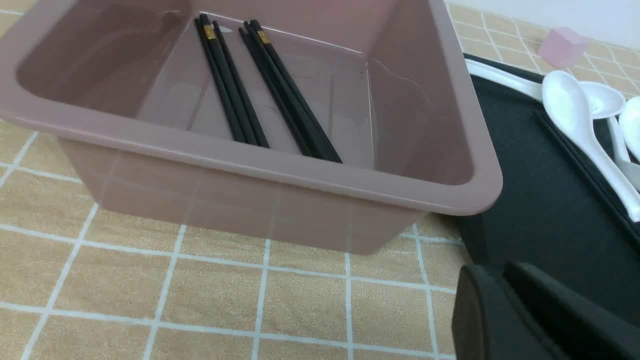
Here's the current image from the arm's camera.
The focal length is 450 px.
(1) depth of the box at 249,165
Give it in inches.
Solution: 6.8
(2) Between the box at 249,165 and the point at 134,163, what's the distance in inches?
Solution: 2.2
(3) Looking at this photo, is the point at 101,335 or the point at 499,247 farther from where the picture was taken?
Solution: point at 499,247
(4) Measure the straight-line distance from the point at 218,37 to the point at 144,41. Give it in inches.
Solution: 3.1
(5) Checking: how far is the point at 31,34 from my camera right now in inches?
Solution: 7.7
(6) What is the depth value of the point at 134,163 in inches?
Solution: 7.5
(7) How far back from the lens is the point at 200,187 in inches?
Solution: 8.1
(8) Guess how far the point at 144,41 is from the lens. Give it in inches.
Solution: 12.3
